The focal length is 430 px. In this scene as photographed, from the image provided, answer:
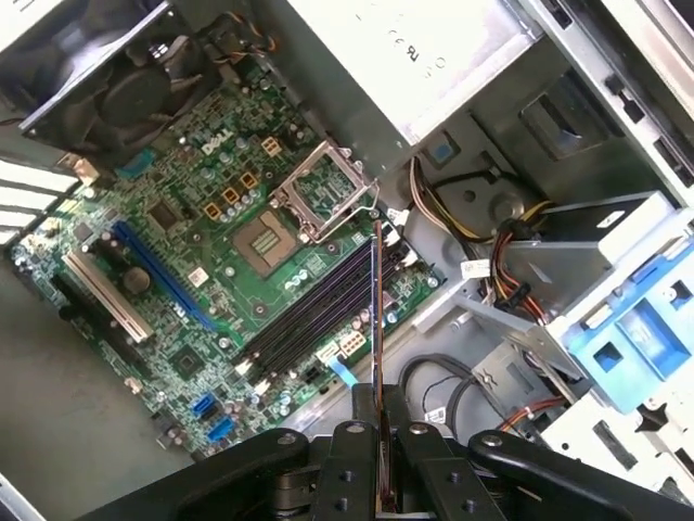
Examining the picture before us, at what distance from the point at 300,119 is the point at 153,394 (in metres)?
0.247

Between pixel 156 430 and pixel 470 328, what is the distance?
26.6 cm

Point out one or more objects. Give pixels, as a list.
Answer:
- ram [376,314]

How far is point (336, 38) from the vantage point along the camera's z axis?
19.4cm

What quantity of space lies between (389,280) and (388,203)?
6.3 centimetres

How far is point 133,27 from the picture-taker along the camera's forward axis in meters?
0.190

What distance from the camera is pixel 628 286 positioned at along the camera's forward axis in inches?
7.94

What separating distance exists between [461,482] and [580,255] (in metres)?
0.174

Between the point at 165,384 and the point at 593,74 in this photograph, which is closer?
the point at 593,74

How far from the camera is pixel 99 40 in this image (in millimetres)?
192

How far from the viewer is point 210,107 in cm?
33.1

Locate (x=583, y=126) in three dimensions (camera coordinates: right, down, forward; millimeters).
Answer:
(112, -66, 201)

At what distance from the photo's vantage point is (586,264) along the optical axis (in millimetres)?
224

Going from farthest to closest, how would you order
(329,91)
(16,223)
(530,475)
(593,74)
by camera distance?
(16,223)
(329,91)
(593,74)
(530,475)

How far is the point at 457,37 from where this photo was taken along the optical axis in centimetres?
19.6

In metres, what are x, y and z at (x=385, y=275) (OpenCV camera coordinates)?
(0.029, 0.007, 0.336)

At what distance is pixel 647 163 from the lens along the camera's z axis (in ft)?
0.652

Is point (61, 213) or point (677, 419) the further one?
point (61, 213)
